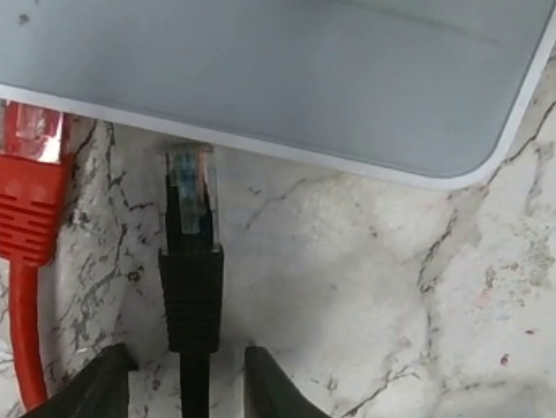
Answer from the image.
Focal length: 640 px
Which has more distance from the camera: the surface at <292, 399> or the surface at <185, 294>?
the surface at <185, 294>

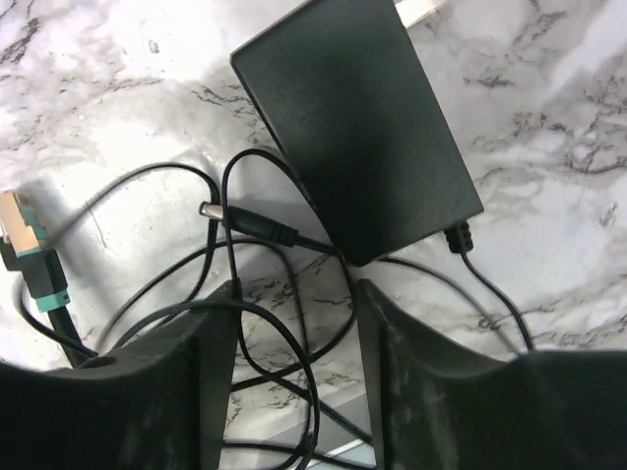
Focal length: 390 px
Which has more distance from the camera: the surface at <490, 330> or the surface at <264, 83>?
the surface at <490, 330>

